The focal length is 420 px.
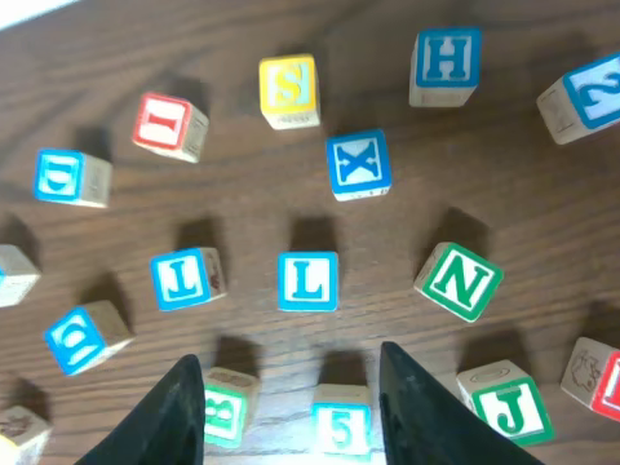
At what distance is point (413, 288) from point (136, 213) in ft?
0.58

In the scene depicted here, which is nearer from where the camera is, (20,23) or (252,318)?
(252,318)

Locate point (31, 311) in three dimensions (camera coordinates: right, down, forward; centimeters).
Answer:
(-18.9, 5.4, 26.9)

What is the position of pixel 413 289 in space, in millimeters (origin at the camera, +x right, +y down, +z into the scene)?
(58, 33, 243)

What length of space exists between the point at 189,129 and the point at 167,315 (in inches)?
4.55

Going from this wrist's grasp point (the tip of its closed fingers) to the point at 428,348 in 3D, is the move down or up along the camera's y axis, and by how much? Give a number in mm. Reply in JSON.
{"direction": "down", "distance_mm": 30}

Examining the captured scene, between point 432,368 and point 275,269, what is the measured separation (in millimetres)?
105

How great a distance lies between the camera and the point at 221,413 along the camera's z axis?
0.726 ft

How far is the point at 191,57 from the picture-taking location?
263mm

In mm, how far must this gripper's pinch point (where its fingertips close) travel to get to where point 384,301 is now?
157

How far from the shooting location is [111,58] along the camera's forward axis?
0.885ft

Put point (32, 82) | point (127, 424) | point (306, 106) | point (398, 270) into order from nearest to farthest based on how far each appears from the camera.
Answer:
point (127, 424)
point (306, 106)
point (398, 270)
point (32, 82)

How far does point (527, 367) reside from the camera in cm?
23.4

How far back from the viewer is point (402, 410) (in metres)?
0.08

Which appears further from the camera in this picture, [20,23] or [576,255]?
[20,23]

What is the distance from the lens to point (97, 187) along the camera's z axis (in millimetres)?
252

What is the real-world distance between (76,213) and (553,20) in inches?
12.19

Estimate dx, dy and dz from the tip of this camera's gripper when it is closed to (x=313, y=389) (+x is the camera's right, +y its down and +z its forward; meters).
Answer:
(0.009, 0.058, 0.152)

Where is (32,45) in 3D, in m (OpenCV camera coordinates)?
(-0.194, -0.131, 0.277)

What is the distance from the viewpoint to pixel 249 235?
254mm

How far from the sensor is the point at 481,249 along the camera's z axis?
9.41 inches

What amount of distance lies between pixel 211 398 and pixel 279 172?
134 millimetres

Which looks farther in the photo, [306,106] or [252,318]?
[252,318]

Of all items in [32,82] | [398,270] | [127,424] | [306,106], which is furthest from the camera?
[32,82]

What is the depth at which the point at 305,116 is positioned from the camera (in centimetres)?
23.4

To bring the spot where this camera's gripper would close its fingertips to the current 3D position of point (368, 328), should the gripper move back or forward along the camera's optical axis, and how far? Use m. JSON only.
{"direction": "forward", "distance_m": 0.150}

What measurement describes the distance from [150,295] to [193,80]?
14.0 cm
